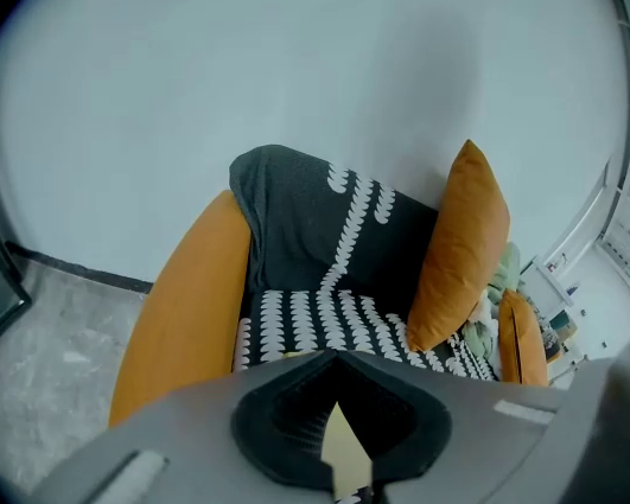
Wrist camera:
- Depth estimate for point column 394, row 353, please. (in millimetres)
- About 350 mm from the camera.
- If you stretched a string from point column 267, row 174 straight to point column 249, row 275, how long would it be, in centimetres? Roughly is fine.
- roughly 19 cm
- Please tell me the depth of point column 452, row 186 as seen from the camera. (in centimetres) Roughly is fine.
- Its depth is about 33 cm.
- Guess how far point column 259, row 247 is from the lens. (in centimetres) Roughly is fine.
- Approximately 33 cm.
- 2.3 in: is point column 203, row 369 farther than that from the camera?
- yes
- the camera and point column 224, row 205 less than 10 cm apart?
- no
